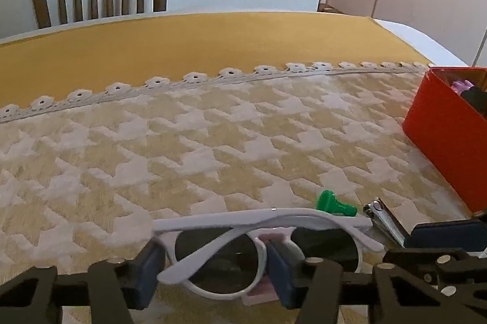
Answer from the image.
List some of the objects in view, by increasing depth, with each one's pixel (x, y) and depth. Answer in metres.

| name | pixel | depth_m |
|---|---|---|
| silver nail clipper | [382, 219] | 0.179 |
| green plastic pushpin | [327, 202] | 0.187 |

